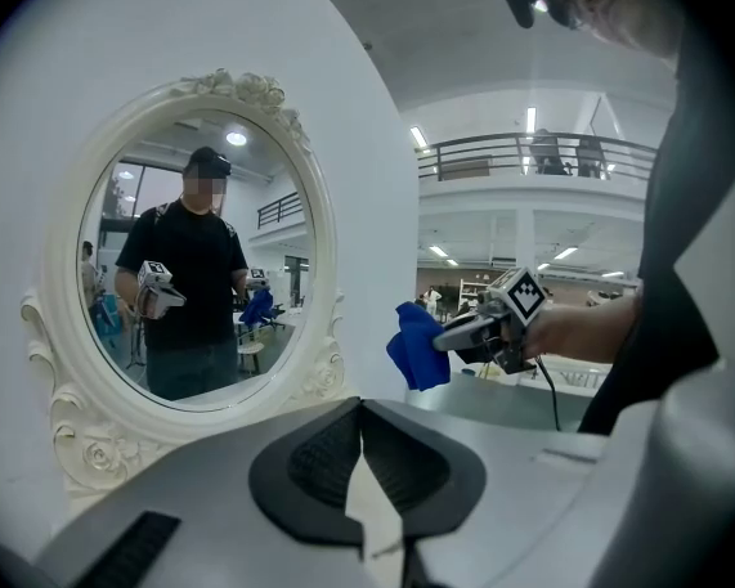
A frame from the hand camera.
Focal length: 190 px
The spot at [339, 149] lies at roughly 0.479 m from the camera.
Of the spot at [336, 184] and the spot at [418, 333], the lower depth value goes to the spot at [418, 333].
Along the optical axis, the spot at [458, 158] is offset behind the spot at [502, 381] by 0.491 m.
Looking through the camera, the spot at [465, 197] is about 2.585 m away.
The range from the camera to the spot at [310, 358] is 0.444 m.
